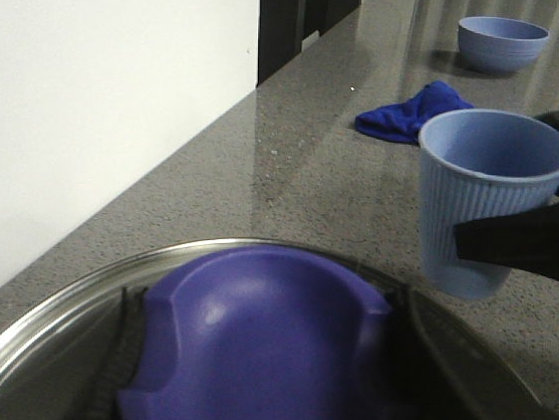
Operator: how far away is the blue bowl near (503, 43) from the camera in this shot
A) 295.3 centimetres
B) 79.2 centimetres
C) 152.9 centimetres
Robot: B)
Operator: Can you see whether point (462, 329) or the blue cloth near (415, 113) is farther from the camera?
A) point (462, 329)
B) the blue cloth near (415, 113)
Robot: B)
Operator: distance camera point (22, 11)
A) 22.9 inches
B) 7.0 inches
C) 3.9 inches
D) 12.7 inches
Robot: D)
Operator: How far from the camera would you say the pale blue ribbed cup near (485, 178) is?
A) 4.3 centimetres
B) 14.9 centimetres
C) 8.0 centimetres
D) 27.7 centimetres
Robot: D)
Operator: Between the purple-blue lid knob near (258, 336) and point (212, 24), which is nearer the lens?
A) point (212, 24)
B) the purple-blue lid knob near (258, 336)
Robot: B)
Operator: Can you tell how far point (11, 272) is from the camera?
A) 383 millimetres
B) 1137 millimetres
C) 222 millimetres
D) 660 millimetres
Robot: A)
